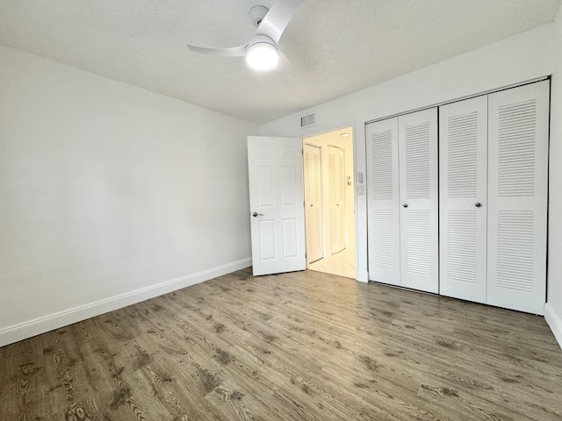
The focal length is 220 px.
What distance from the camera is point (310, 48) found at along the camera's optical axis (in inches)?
79.6

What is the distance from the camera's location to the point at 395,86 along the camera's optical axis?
8.41ft

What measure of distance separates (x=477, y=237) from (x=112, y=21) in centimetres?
366

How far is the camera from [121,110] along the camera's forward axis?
98.4 inches

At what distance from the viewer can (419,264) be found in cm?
257

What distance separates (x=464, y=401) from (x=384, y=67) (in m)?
2.79

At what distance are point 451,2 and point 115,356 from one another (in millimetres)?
3564

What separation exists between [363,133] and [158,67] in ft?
7.90

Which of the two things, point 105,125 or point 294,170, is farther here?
point 294,170

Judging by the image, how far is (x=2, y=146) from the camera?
72.8 inches

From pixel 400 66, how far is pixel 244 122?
243 centimetres

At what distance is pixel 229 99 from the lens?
300cm

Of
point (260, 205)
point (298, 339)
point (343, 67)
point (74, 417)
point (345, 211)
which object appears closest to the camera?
point (74, 417)

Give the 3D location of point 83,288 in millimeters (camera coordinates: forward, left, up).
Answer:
(2250, 1995, -795)

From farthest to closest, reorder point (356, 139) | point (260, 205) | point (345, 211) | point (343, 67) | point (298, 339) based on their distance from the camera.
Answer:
point (345, 211) > point (260, 205) > point (356, 139) > point (343, 67) > point (298, 339)

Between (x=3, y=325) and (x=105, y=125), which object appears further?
(x=105, y=125)

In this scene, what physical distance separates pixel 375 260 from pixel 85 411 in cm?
289

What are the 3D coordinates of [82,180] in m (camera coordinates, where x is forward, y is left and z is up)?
(2.24, 2.00, 0.30)

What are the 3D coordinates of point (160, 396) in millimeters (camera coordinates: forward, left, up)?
(1311, 712, -1095)

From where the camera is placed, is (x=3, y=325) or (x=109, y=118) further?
(x=109, y=118)

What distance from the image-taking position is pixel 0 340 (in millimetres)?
1823

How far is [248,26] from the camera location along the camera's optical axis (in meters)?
1.74

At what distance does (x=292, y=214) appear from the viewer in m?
3.56
